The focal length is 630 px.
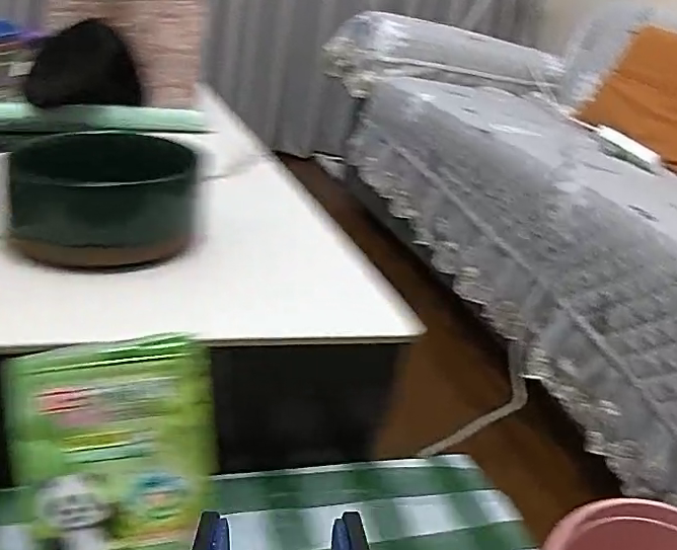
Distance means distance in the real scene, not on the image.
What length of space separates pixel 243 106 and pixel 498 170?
4.145 ft

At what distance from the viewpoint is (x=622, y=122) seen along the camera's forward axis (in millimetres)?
1430

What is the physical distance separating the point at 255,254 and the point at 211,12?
181.1 cm

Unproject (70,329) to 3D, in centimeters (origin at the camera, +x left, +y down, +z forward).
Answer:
(13.8, 2.6, 30.1)

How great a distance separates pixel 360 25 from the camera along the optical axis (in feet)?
5.61

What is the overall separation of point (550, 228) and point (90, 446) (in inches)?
34.16

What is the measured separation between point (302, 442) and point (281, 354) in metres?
0.07

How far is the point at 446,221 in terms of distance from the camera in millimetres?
1301

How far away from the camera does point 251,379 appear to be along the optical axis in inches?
13.32

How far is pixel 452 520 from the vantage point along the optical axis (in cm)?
36.4

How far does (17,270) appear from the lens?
35.1cm

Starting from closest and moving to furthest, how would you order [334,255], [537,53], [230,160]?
[334,255] → [230,160] → [537,53]

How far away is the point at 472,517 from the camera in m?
0.37

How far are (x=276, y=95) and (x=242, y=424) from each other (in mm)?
1971

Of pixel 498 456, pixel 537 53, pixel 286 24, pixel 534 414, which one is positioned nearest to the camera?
pixel 498 456

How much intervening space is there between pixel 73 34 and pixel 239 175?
0.948 feet

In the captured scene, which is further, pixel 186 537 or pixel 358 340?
pixel 358 340

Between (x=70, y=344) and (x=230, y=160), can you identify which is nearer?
(x=70, y=344)

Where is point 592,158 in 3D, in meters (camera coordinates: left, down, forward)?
(-0.490, -0.237, 1.129)

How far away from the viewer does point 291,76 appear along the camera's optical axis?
7.068ft

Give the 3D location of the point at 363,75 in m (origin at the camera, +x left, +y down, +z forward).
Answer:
(-0.074, -0.551, 1.660)

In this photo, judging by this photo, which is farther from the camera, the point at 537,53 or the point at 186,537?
the point at 537,53

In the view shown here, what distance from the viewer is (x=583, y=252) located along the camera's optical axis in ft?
3.03
